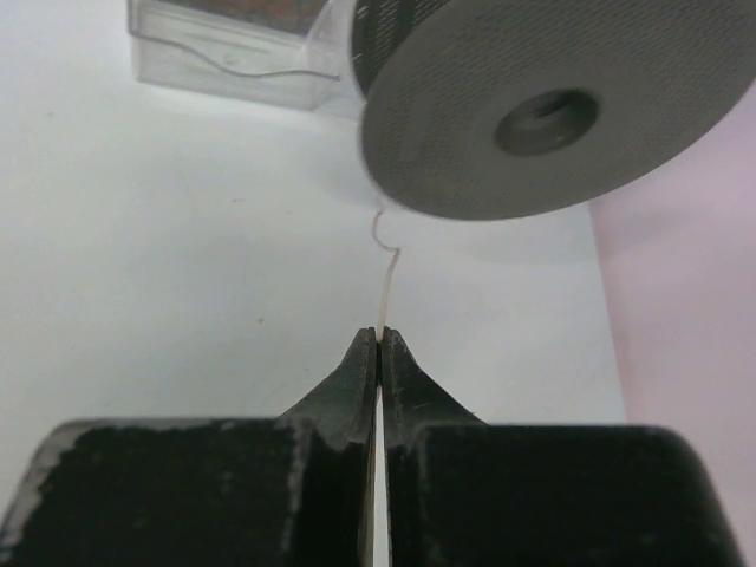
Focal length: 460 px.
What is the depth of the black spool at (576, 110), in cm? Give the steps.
Actual size ≈ 18.8 cm
Edges: (364, 110), (730, 110)
Apparent size = 730 - 364 = 366 px
Depth = focal length * actual size / apparent size = 460 * 18.8 / 366 = 23.6 cm
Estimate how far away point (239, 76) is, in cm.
40.8
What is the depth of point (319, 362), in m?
0.406
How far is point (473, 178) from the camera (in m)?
0.285
